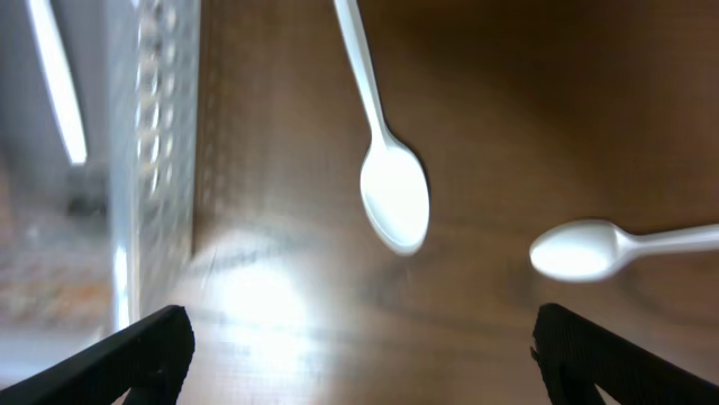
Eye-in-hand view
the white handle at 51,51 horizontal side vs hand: left
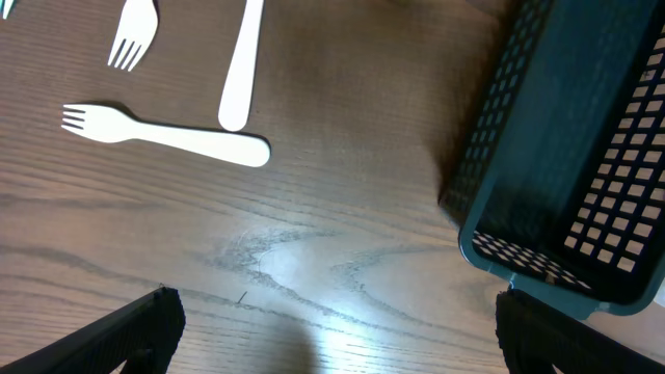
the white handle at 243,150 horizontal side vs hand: left
